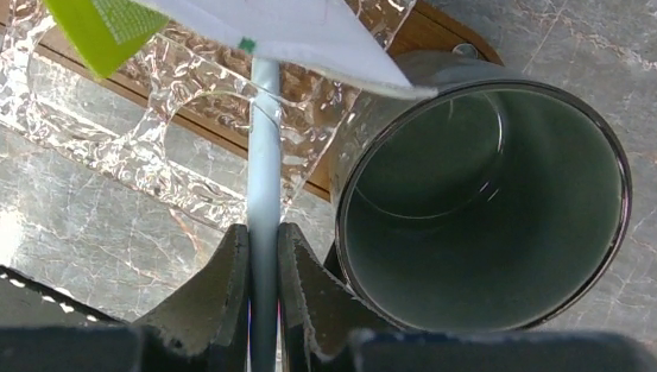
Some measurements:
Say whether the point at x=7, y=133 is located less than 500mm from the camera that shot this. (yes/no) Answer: yes
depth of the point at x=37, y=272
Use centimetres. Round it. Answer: 29cm.
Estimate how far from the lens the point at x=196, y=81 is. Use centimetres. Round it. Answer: 15cm.
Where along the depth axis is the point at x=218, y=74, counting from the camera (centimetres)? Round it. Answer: 15cm from the camera.
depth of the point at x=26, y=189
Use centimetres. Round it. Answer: I'd estimate 27cm.
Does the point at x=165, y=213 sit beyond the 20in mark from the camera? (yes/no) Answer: no
